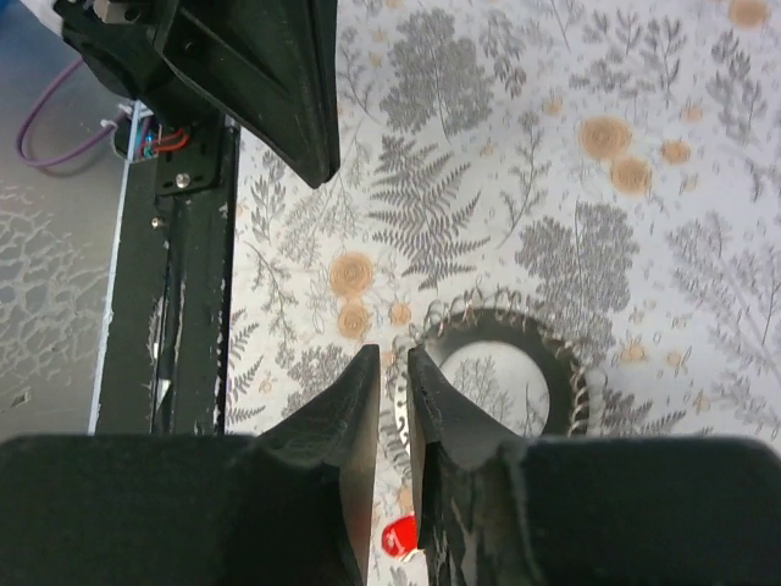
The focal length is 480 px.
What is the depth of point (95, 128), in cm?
53.6
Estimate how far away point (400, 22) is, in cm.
47.9
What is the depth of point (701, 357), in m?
0.326
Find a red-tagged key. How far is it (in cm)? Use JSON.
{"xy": [399, 536], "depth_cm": 33.7}
